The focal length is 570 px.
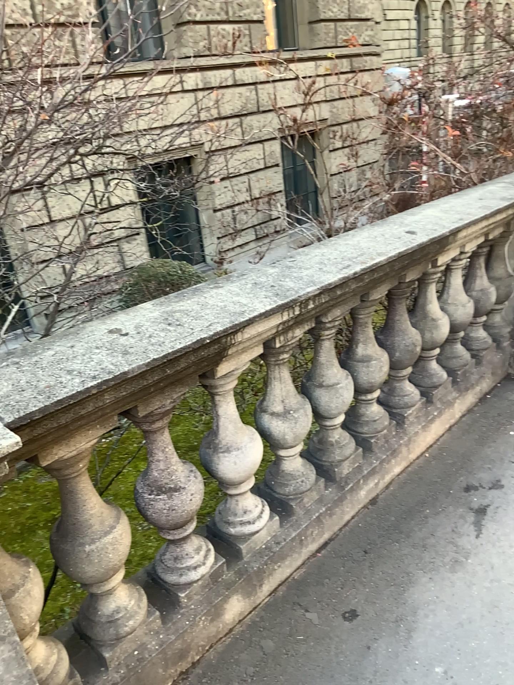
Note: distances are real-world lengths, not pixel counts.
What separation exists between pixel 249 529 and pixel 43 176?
4.19 ft

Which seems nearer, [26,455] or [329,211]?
[26,455]

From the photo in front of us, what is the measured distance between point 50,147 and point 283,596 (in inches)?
63.2

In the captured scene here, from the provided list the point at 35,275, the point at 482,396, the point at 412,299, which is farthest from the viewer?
the point at 482,396

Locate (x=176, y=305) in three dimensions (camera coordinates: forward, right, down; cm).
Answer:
(155, -22, -8)

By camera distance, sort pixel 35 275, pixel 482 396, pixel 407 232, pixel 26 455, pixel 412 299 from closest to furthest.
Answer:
pixel 26 455
pixel 35 275
pixel 407 232
pixel 412 299
pixel 482 396

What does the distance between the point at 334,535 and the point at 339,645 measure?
18.2 inches

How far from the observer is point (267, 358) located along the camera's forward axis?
1.89 metres

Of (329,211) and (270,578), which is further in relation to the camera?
(329,211)

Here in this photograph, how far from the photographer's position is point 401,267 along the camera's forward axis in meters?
2.12

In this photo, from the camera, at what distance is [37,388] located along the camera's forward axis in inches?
44.9

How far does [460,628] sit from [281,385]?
939 mm

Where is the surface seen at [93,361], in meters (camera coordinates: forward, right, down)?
(1.25, -0.36, 0.06)

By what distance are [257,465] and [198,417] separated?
83cm

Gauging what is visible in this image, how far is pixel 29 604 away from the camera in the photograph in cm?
133

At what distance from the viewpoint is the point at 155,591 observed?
163cm

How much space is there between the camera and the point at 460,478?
2.41m

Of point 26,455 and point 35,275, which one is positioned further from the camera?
point 35,275

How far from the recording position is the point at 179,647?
65.4 inches

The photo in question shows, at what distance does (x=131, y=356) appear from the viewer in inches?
50.0

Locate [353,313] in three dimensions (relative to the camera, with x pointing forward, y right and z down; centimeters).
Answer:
(216, 37, -8)

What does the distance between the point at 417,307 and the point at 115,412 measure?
64.2 inches

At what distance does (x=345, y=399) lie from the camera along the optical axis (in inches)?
83.0
